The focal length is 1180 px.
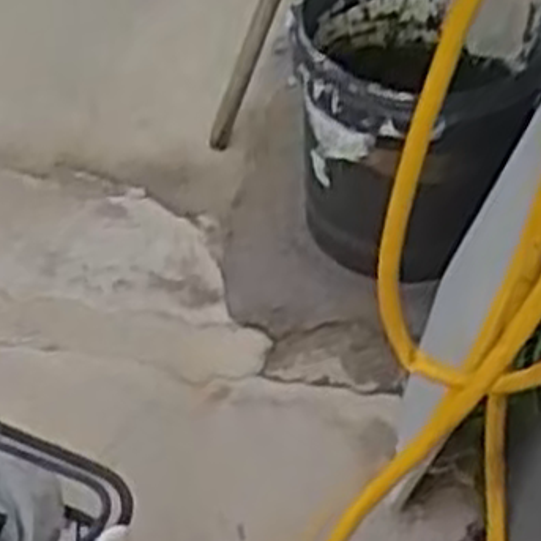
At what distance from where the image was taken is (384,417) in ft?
5.558

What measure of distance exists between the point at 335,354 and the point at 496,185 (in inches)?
14.35

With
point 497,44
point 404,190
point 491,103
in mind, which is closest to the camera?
point 497,44

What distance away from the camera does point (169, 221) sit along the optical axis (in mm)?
2011

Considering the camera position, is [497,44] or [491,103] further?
[491,103]

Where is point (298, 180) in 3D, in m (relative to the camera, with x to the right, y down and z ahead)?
(0.045, -0.145, 1.925)

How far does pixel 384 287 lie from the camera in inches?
50.68

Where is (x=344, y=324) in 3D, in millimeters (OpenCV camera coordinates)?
(113, 82, 1795)

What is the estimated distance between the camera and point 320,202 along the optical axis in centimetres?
178.2

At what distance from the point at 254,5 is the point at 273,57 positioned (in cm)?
11.6

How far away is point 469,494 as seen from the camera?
64.51 inches

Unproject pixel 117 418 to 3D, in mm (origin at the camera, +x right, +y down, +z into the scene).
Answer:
(-225, 218, 1713)

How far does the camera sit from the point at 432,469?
1.628 meters

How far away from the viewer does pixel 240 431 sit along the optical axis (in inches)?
67.35

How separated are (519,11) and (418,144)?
167 millimetres

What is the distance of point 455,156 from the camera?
5.174 feet

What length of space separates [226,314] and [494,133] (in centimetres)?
53.6

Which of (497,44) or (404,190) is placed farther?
(404,190)

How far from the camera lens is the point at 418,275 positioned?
66.64 inches

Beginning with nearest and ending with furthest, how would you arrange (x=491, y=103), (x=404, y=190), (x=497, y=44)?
(x=497, y=44) < (x=404, y=190) < (x=491, y=103)

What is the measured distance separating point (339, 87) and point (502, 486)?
568 millimetres

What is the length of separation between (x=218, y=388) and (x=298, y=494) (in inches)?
8.66
